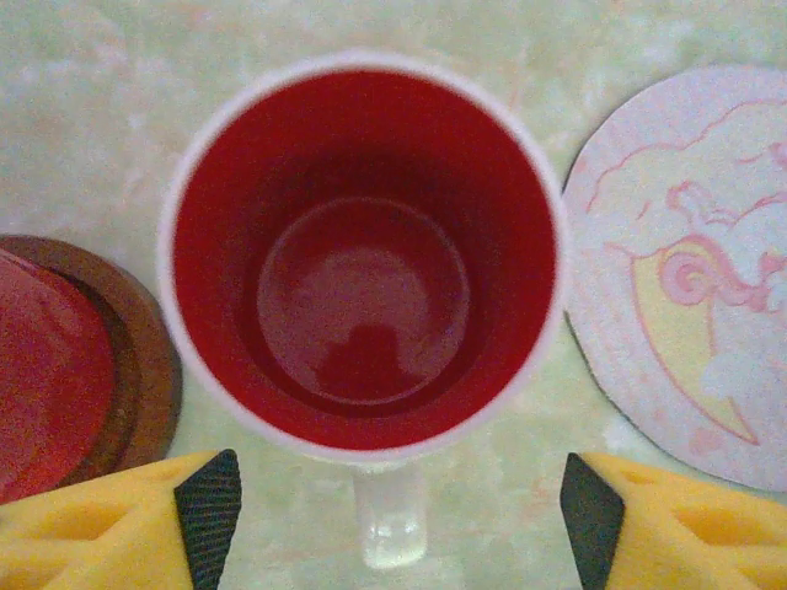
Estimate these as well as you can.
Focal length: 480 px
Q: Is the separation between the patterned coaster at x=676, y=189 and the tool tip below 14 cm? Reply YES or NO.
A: NO
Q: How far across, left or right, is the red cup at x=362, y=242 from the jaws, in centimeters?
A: 1.4 cm left
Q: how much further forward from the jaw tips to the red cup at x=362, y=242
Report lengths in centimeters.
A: About 9.6 cm
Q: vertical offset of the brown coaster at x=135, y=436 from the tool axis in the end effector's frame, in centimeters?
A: 4.6 cm down
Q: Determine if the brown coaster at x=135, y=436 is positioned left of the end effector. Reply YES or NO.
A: YES
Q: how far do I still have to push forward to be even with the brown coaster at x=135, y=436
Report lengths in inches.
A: About 1.8 in
